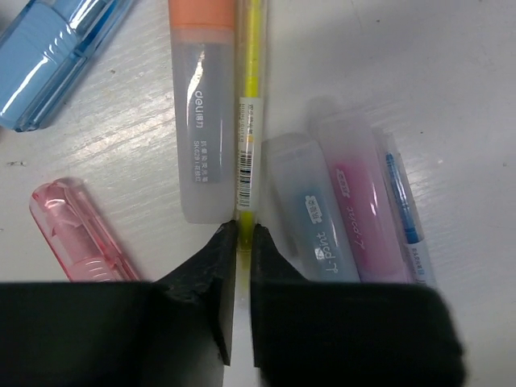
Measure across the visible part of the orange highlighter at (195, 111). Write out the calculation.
Real size: about 2.3 cm
Opposite edges: (175, 111), (233, 111)
Apparent size = 233 - 175 = 58 px
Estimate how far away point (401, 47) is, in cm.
13.1
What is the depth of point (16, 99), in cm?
11.9
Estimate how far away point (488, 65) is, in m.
0.134
